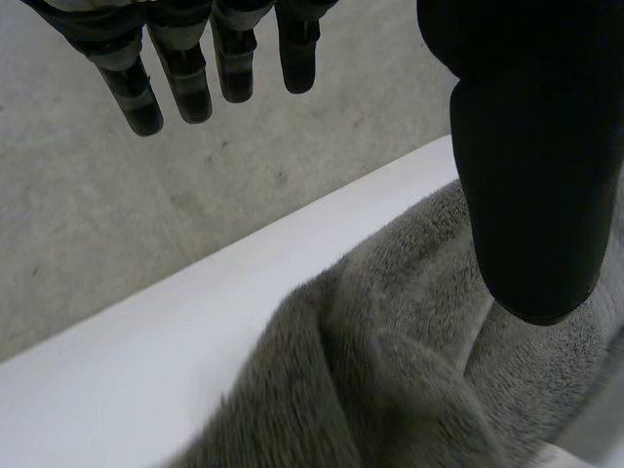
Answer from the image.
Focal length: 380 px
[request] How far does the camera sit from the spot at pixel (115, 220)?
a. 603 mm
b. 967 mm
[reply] a.
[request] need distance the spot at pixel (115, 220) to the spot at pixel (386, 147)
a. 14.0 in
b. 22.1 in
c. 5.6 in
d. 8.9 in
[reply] b.
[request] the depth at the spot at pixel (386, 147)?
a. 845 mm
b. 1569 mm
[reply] a.
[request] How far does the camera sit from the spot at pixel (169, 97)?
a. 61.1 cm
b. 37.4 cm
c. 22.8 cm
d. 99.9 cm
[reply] a.
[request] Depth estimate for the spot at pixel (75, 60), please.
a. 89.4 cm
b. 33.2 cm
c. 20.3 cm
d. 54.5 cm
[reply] d.
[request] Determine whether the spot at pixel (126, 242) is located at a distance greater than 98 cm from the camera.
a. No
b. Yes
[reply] a.
